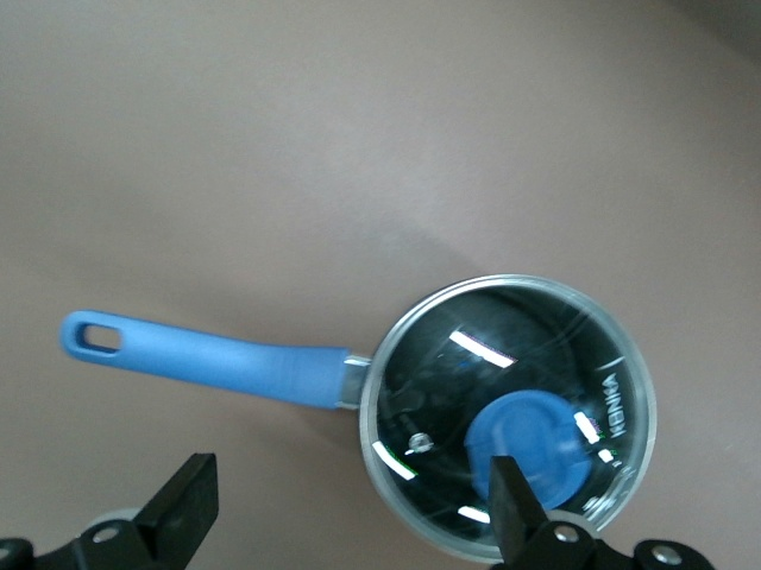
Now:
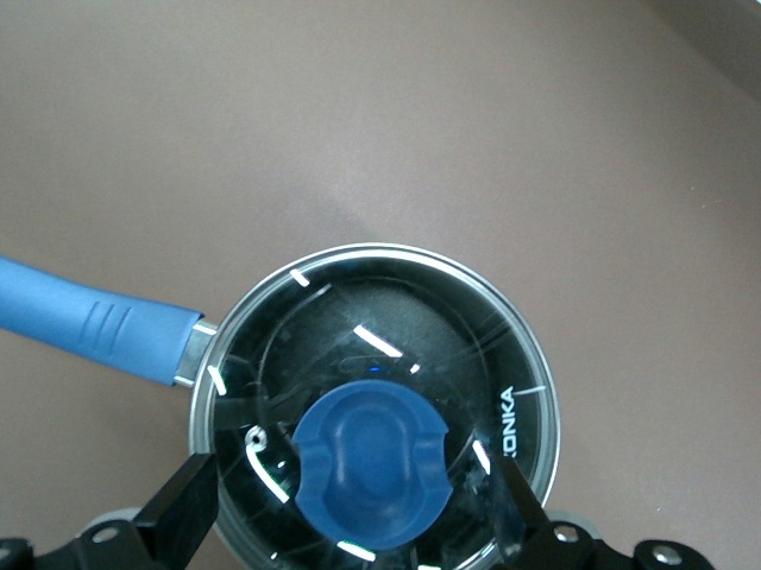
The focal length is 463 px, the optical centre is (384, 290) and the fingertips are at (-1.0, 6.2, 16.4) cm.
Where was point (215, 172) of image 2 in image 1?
[315, 220]
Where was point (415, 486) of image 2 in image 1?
[560, 462]
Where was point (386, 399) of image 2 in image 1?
[530, 404]
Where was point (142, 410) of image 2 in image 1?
[289, 427]
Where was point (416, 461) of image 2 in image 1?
[557, 445]
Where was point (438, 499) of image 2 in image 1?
[579, 469]
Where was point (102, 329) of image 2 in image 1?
[284, 376]
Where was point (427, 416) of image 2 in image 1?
[560, 412]
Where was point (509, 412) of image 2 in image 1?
[612, 394]
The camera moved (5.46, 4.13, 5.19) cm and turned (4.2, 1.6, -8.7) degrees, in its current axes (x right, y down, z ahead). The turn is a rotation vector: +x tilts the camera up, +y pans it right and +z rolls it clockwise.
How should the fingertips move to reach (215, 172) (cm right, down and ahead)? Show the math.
Match in image 1: (315, 220)
Lens distortion: small
Without the rotation = (315, 220) rotated by (-4.2, -1.6, 8.7) degrees = (311, 244)
Shift in x = 311 - 215 = 96 px
Pixels from centre = 311 - 384 = -73 px
Depth = (focal length × move right - pixels from centre × move ahead) / shift = (463 × 5.46 - (-73) × 5.19) / 96 = (2527.98 - (-378.87)) / 96 = 2906.85 / 96 = 30.3 cm
Right of the camera = (x - centre x) × depth / focal length = (215 - 384) × 30.3 / 463 = -11.1 cm
Down from the camera = (y - centre y) × depth / focal length = (172 - 290) × 30.3 / 463 = -7.7 cm
From the fingertips = (right, down, depth) - fingertips = (-11.1, -7.7, 30.3) - (-1.0, 6.2, 16.4) = (-10.1, -13.9, 13.9) cm
Would closing now pinch that exact spot? no
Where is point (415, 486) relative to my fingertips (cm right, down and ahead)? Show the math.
Match in image 1: (560, 462)
Lens distortion: small
Without the rotation = (560, 462) rotated by (-4.2, -1.6, 8.7) degrees = (520, 524)
Shift in x = 520 - 415 = 105 px
Pixels from centre = 520 - 384 = 136 px
Depth = (focal length × move right - pixels from centre × move ahead) / shift = (463 × 5.46 - 136 × 5.19) / 105 = (2527.98 - 705.84) / 105 = 1822.14 / 105 = 17.4 cm
Right of the camera = (x - centre x) × depth / focal length = (415 - 384) × 17.4 / 463 = 1.2 cm
Down from the camera = (y - centre y) × depth / focal length = (486 - 290) × 17.4 / 463 = 7.4 cm
From the fingertips = (right, down, depth) - fingertips = (1.2, 7.4, 17.4) - (-1.0, 6.2, 16.4) = (2.2, 1.2, 1.0) cm
Would closing now pinch that exact spot? maybe
